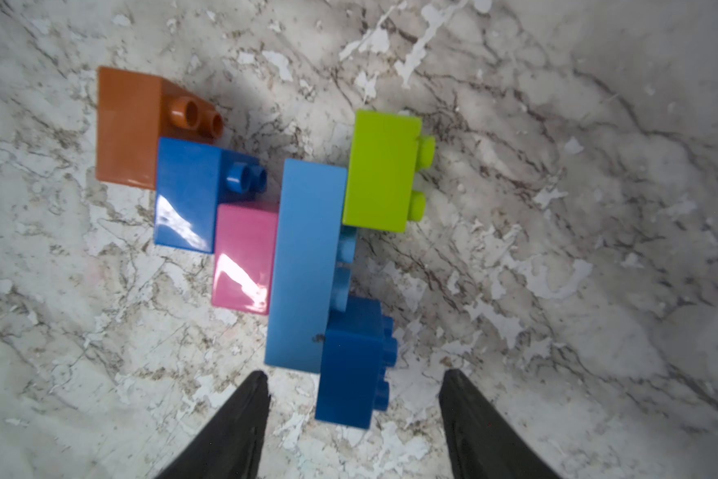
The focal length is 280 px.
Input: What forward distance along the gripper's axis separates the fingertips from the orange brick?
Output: 0.026 m
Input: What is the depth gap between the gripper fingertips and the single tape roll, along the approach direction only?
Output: I can't spot any single tape roll.
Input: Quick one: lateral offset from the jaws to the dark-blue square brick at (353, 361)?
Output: Right by 0.001 m
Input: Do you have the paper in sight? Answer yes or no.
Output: No
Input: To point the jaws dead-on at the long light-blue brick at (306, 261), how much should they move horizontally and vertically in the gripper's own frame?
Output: Left by 0.014 m / up by 0.041 m
